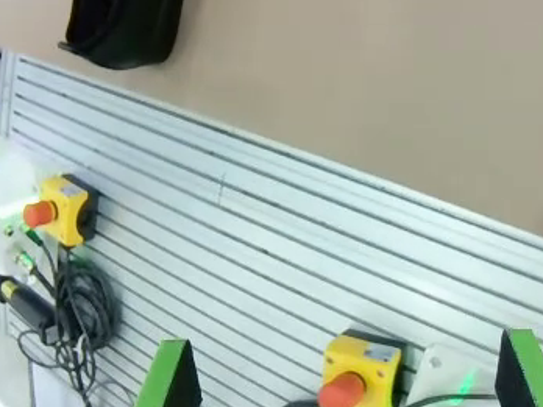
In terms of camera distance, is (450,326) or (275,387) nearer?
(450,326)

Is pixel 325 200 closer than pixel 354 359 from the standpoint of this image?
No

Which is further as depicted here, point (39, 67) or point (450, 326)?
point (39, 67)

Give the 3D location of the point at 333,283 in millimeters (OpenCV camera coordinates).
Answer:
(67, 88, 622)

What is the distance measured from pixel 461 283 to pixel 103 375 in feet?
2.061

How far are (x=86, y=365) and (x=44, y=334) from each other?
0.103 metres

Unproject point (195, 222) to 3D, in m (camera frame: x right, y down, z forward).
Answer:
(-0.096, 0.024, 0.717)

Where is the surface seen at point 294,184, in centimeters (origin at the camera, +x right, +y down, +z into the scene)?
(2.5, -2.0, 62.5)

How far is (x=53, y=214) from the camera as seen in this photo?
0.771 meters

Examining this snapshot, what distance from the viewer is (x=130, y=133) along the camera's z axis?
754 mm

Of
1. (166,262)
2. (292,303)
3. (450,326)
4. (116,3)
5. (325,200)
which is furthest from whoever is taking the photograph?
(166,262)

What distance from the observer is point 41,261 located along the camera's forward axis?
860 mm

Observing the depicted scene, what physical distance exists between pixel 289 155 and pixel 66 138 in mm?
401

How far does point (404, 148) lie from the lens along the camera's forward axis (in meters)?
0.405

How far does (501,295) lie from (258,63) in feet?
1.043

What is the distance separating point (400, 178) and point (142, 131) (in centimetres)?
42.9

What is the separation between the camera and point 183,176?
71.3 centimetres

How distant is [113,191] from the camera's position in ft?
2.609

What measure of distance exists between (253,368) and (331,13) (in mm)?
471

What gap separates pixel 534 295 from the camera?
19.68 inches

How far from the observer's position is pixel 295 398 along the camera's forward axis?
68.7 cm

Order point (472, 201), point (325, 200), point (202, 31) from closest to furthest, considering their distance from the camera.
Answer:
point (472, 201), point (202, 31), point (325, 200)

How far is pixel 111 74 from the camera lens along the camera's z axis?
0.557 metres
